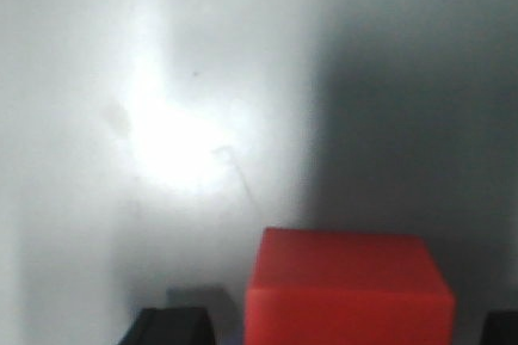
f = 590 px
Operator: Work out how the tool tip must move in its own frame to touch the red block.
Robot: right: 0.2 cm, up: 2.1 cm, back: 2.1 cm
